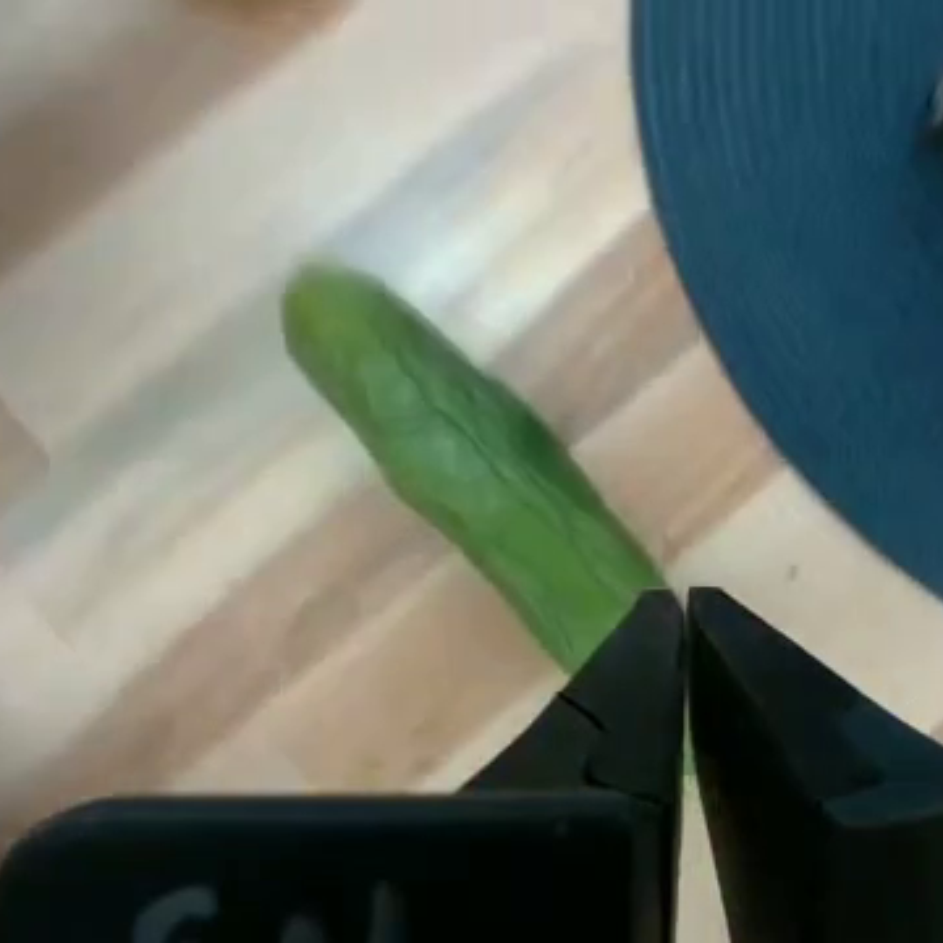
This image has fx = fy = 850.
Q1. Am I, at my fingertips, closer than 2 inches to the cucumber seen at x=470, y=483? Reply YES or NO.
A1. NO

